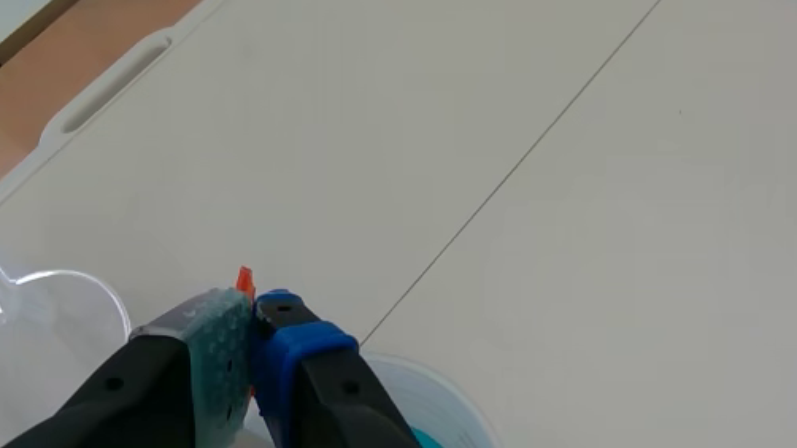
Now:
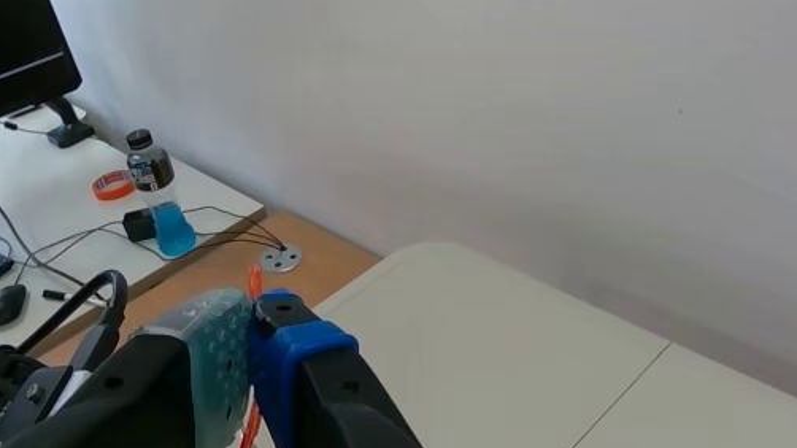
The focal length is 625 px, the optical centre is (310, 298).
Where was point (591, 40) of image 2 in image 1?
out of view
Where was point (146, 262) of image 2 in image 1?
[28, 0]
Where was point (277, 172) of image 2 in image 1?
out of view
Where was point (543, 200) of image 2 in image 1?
out of view
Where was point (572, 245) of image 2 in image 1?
out of view
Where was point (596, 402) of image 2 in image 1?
[588, 55]
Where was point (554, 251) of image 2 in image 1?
out of view
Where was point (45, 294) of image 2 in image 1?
out of view
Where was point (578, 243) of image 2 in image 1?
out of view
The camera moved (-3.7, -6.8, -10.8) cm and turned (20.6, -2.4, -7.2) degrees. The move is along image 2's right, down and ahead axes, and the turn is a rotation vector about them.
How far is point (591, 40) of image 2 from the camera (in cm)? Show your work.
In image 1: out of view, so can't triangulate
Estimated depth ~ 56.9 cm
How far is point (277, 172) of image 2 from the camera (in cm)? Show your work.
In image 1: out of view, so can't triangulate
Estimated depth ~ 112.2 cm
